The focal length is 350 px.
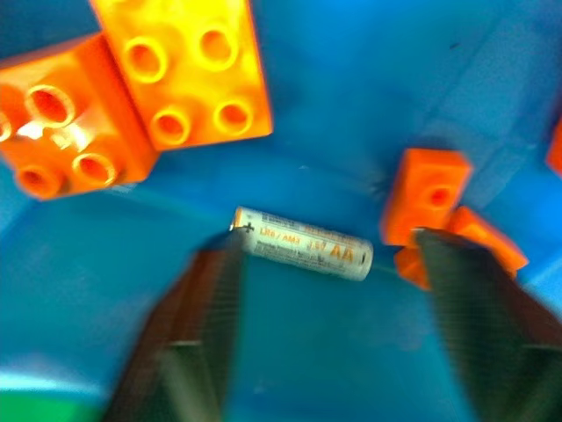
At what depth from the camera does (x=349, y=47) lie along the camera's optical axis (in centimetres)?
8.8

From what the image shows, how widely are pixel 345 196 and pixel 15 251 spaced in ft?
0.335

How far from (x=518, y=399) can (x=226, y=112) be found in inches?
3.27

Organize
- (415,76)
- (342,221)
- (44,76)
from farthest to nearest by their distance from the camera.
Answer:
(342,221), (415,76), (44,76)

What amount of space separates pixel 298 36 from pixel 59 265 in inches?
3.55

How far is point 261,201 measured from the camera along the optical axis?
0.404 ft

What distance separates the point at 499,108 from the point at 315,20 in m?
0.060

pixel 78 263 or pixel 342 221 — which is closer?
pixel 78 263

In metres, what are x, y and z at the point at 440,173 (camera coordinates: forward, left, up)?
(0.101, -0.048, 0.011)

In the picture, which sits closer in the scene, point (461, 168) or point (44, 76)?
point (44, 76)

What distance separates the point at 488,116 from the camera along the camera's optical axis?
0.101 m

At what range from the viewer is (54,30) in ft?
0.277

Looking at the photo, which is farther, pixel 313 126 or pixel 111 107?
pixel 313 126

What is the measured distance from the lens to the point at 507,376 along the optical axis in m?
0.064

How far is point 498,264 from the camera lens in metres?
0.075

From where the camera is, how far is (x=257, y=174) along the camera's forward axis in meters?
0.115

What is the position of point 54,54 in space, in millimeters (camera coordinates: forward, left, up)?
(69, 46, 32)

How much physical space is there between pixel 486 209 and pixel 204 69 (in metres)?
0.108

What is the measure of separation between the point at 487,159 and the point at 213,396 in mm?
106

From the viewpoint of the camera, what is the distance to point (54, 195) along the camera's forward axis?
0.278 feet

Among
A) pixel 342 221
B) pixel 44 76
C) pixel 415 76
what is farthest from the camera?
pixel 342 221

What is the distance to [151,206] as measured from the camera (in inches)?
4.70

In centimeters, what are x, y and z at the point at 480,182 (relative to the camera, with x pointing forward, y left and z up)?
(11.6, -6.9, 1.0)
